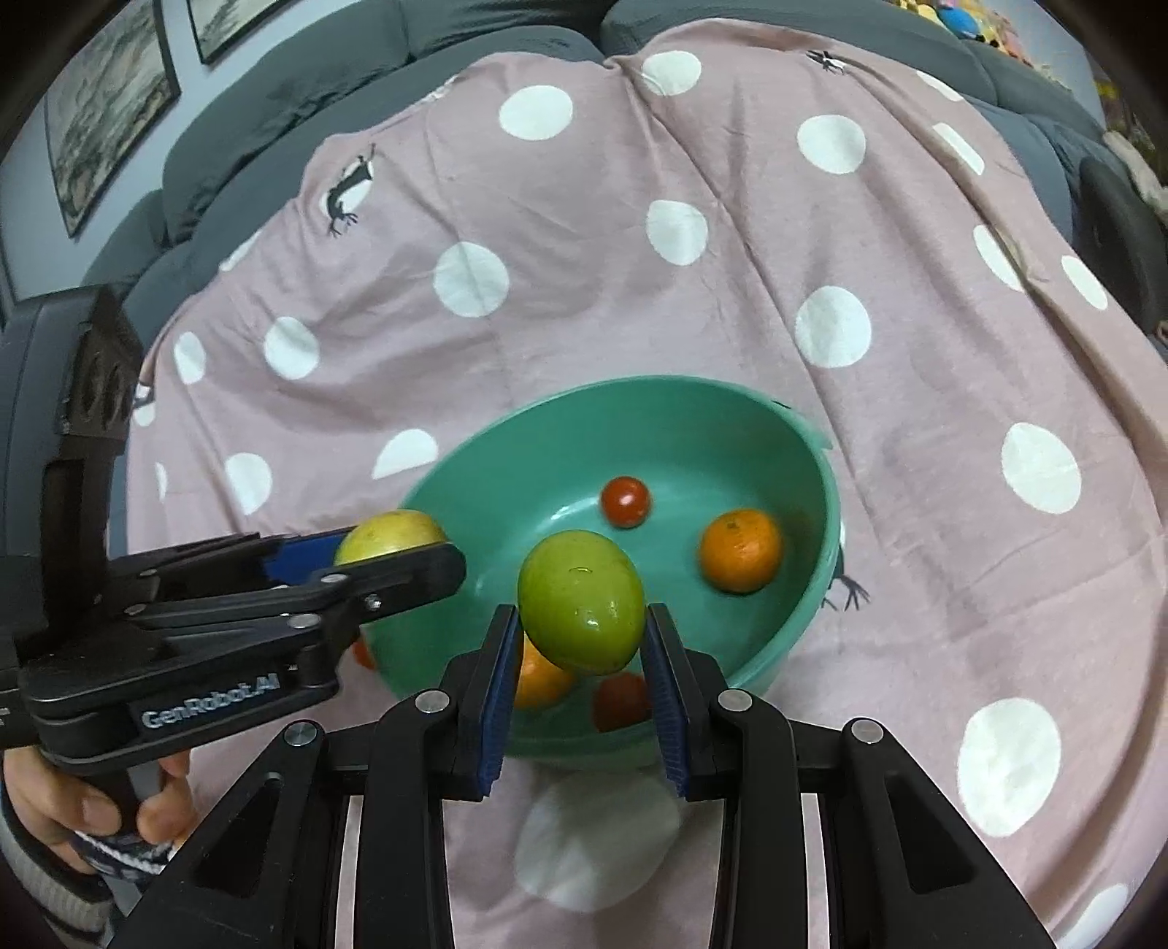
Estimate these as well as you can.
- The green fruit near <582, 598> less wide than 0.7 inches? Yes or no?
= No.
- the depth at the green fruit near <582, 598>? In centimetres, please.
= 10.4
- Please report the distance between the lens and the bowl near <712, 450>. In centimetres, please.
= 24.2
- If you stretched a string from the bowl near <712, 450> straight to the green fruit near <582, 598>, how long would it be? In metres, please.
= 0.164
